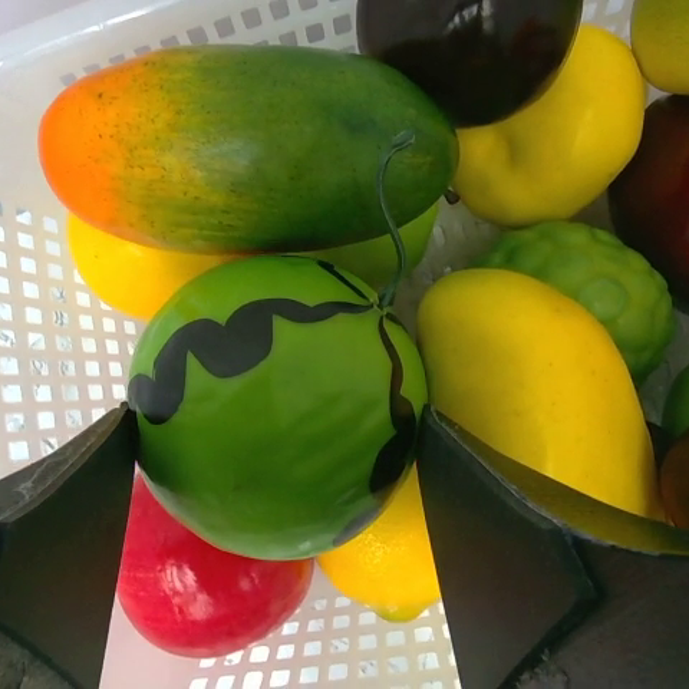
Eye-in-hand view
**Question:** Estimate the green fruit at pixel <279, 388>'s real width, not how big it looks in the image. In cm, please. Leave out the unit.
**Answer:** 7.4

